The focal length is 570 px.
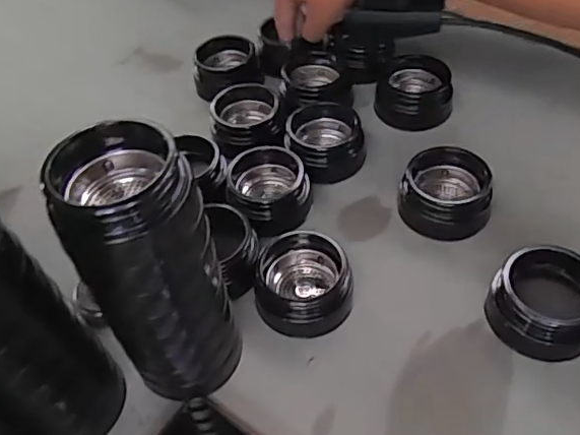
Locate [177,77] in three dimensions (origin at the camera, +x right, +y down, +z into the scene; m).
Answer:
(-0.110, -0.136, 0.557)

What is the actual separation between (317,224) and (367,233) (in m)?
0.036

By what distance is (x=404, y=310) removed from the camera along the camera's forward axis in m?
0.369

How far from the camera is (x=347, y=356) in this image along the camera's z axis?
35.0 centimetres

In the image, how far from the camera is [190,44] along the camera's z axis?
1.901 feet

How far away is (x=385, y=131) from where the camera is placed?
1.591ft

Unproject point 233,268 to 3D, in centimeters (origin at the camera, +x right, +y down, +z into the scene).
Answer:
(-3.9, 3.5, 38.8)

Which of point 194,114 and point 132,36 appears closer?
point 194,114

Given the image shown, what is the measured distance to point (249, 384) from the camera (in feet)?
1.113

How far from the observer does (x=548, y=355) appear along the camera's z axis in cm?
33.8

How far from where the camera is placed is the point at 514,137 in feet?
1.521

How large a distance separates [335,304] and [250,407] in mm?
79

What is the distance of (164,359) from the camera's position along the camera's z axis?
30.3 centimetres

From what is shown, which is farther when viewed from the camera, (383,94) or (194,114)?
(194,114)

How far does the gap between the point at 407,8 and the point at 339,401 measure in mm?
285

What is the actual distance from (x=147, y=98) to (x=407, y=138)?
25.3 centimetres

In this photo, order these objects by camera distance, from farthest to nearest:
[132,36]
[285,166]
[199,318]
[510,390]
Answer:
[132,36], [285,166], [510,390], [199,318]

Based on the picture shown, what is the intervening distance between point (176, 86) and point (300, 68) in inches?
4.94

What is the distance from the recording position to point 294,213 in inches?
16.51

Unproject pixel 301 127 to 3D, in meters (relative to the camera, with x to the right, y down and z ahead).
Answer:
(0.009, -0.073, 0.465)

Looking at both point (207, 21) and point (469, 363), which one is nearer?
point (469, 363)

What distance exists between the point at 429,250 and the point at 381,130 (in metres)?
0.129

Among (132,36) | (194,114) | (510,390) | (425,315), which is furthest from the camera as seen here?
(132,36)
